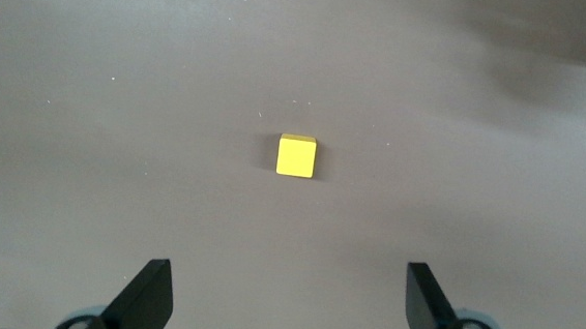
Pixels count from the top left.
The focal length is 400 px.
For this frame, decide whether the end effector is aligned with the block seen at (297, 157) to within 0.61 inches.
=> No
How far forward, along the gripper's axis, is the block seen at (297, 157) from the tips of the jaws (inches)?
=> ~15.1 inches
